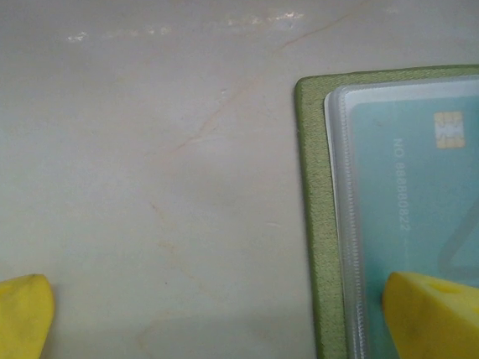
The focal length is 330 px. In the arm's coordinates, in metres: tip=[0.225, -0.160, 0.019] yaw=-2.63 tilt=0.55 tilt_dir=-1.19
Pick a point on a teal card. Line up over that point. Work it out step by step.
Teal card: pixel (414, 147)
Spot straight below the gripper: (215, 287)
Error right in the picture ≈ 0.062 m
Error up in the picture ≈ 0.042 m
Picture right, in the arm's axes = (cos(yaw), sin(yaw)) = (cos(-2.63), sin(-2.63)) = (-0.872, -0.490)
Picture up, in the arm's axes = (-sin(yaw), cos(yaw)) = (0.490, -0.872)
Move = error right × picture right + error up × picture up = 0.062 × (-0.872, -0.490) + 0.042 × (0.490, -0.872) = (-0.033, -0.067) m
New position = tip + move = (0.225, -0.160) + (-0.033, -0.067) = (0.192, -0.227) m
Length of the move = √((-0.033)² + (-0.067)²) = 0.075 m
Lined up before the move (within 0.02 m)? 0.075 ≥ 0.02, so no
